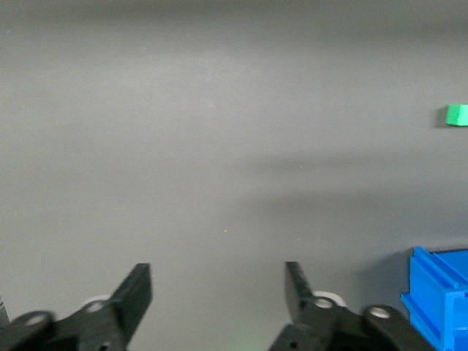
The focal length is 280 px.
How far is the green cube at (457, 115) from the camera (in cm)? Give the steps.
True size ≈ 3.6 cm
Edge pixels: (457, 105), (457, 125)
Apparent size = 125 − 105 = 20 px
Distance = focal length × true size / apparent size = 280 × 3.6 / 20 = 50.4 cm
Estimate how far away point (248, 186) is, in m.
0.586
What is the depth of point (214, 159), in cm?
57.5
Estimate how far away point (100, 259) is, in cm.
64.3
